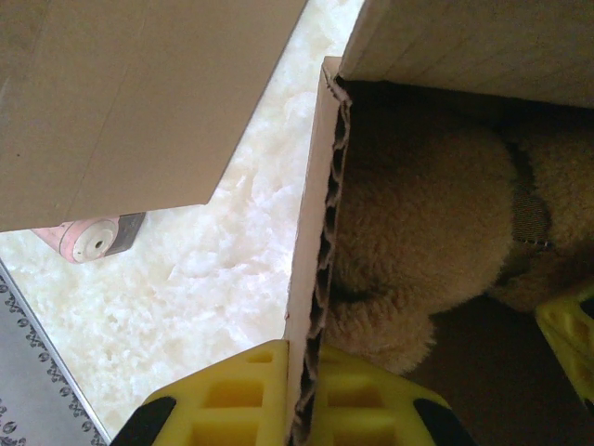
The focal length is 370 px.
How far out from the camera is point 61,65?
16.2cm

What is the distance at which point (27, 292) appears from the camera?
1.545ft

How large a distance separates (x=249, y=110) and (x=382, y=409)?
0.308m

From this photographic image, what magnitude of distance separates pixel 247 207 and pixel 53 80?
0.706ft

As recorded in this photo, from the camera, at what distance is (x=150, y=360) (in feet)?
1.397

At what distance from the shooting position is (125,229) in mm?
380

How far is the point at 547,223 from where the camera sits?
163 mm

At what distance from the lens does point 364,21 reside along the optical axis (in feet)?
0.206

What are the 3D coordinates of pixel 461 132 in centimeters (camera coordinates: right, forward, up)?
(8.0, 16.9, 4.4)

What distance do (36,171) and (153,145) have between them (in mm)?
79

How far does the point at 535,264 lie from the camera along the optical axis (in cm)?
17.1

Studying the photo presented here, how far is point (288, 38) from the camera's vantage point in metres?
0.322

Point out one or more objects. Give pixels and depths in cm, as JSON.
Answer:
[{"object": "tan plush toy", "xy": [417, 213], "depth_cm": 15.9}]

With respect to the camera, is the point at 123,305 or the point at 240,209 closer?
the point at 240,209

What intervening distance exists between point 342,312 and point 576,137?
13.3 cm

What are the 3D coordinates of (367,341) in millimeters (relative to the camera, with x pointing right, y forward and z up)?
(31, 149, -47)

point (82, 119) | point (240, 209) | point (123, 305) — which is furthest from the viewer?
point (123, 305)

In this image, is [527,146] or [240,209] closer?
[527,146]
